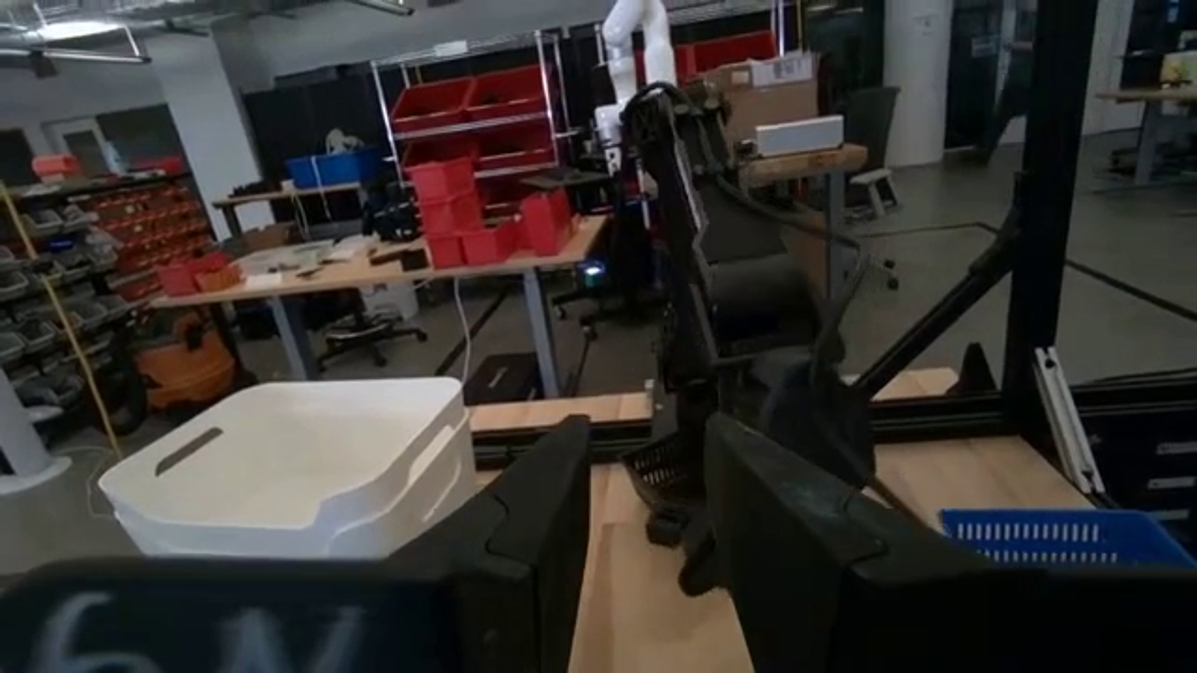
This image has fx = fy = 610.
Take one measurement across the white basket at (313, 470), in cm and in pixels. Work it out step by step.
True span ≈ 21.9 cm
Edges: (101, 478), (471, 465)
Span in the image = sqrt((471 - 101)^2 + (478 - 465)^2) = 370 px
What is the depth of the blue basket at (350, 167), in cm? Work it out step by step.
True span ≈ 60.5 cm
Edges: (290, 175), (380, 163)
Span in the image = sqrt((380 - 290)^2 + (175 - 163)^2) = 91 px
Distance = focal length * true span / span in the image = 610 * 60.5 / 91 = 405.5 cm
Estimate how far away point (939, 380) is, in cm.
81.9
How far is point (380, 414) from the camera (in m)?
0.452
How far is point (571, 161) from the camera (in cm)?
384.2
